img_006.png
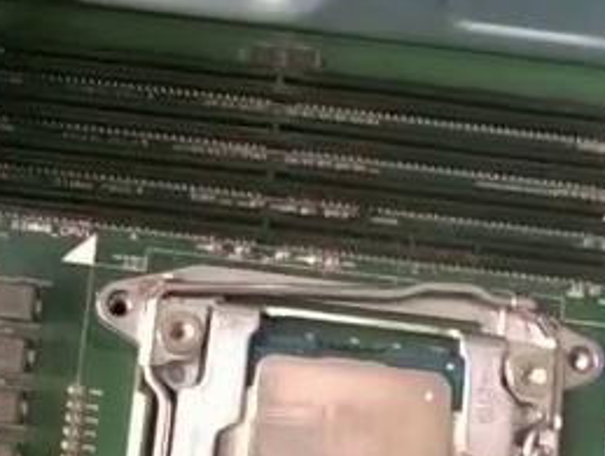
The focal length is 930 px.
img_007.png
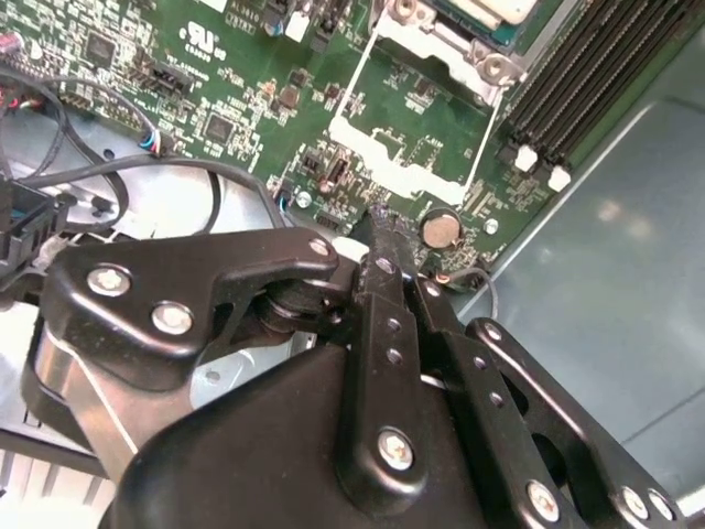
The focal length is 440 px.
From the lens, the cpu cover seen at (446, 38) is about seven inches away.
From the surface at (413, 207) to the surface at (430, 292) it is four inches.
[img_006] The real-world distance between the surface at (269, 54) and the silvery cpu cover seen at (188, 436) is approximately three inches.
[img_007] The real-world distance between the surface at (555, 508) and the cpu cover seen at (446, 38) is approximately seven inches.
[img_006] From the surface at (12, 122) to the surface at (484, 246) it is four inches.
